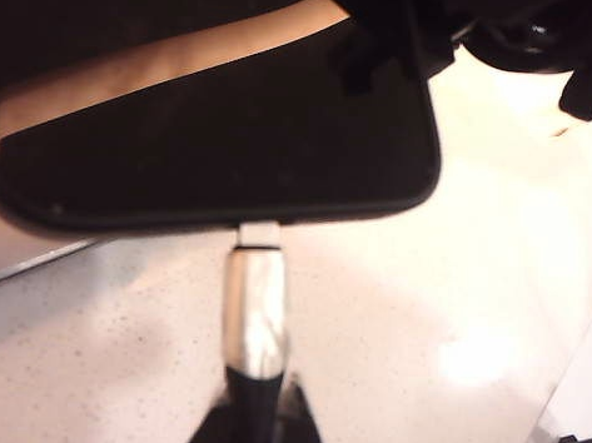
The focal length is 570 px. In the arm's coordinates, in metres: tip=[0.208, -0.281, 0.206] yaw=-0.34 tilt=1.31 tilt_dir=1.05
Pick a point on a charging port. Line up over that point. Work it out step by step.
Charging port: pixel (259, 233)
Going straight down, the gripper lands: below the picture
Gap right in the picture: about -0.013 m
Gap up in the picture: about 0.018 m
Picture right, in the arm's axes = (cos(yaw), sin(yaw)) = (cos(-0.34), sin(-0.34)) = (0.943, -0.333)
Picture up, in the arm's axes = (-sin(yaw), cos(yaw)) = (0.333, 0.943)
Move = gap right * picture right + gap up * picture up = -0.013 * (0.943, -0.333) + 0.018 * (0.333, 0.943) = (-0.006, 0.021) m
New position = tip + move = (0.208, -0.281) + (-0.006, 0.021) = (0.202, -0.260) m
Distance to move = sqrt((-0.006)^2 + 0.021^2) = 0.022 m
Lined up to begin with (within 0.02 m)? 0.022 >= 0.02, so no
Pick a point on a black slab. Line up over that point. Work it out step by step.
Black slab: pixel (208, 54)
Going straight down, the gripper lands: below the picture
Gap right in the picture: about -0.030 m
Gap up in the picture: about 0.041 m
Picture right, in the arm's axes = (cos(yaw), sin(yaw)) = (cos(-0.34), sin(-0.34)) = (0.943, -0.333)
Picture up, in the arm's axes = (-sin(yaw), cos(yaw)) = (0.333, 0.943)
Move = gap right * picture right + gap up * picture up = -0.030 * (0.943, -0.333) + 0.041 * (0.333, 0.943) = (-0.015, 0.049) m
New position = tip + move = (0.208, -0.281) + (-0.015, 0.049) = (0.193, -0.232) m
Distance to move = sqrt((-0.015)^2 + 0.049^2) = 0.051 m
Lined up to begin with (within 0.02 m)? 0.051 >= 0.02, so no
